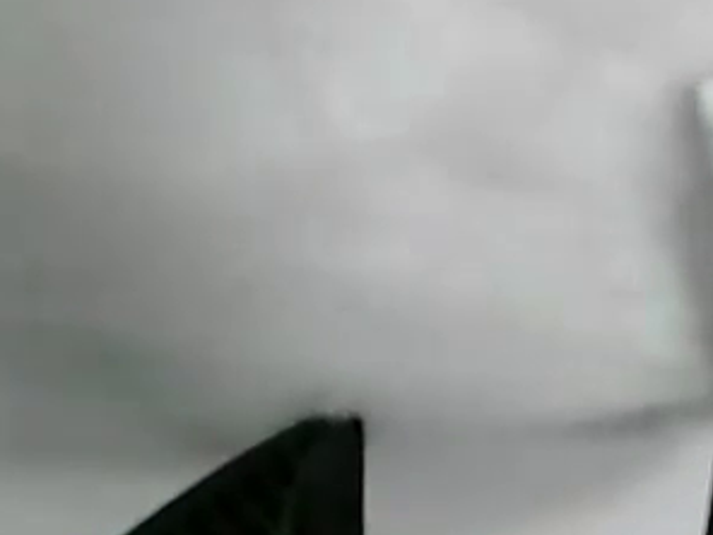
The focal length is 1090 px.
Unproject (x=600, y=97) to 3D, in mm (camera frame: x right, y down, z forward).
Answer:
(21, -14, 91)

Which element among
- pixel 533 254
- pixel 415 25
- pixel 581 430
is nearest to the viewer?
pixel 415 25

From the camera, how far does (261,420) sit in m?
0.12

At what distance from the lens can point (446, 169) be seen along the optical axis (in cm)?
9.6

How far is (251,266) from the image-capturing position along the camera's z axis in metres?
0.10

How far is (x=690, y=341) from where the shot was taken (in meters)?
0.12

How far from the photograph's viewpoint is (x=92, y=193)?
0.09 meters

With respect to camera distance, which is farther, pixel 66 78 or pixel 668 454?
pixel 668 454

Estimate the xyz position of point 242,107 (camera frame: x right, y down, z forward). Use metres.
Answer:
(-0.009, -0.013, 0.088)

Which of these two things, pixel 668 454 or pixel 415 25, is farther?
pixel 668 454

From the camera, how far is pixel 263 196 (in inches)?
3.77

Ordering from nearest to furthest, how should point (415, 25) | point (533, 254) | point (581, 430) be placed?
point (415, 25) → point (533, 254) → point (581, 430)

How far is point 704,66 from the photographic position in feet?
0.29

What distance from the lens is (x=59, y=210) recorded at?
0.09 metres

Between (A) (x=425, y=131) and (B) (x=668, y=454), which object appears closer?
(A) (x=425, y=131)

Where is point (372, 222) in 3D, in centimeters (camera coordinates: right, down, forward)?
(0.1, -0.4, 10.0)

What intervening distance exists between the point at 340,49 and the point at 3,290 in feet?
0.13

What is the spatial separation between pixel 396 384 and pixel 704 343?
1.40 inches

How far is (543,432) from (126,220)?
6.1 centimetres

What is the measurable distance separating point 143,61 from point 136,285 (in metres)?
0.03

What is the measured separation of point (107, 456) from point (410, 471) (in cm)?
3.7

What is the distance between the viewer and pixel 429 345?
0.12 m
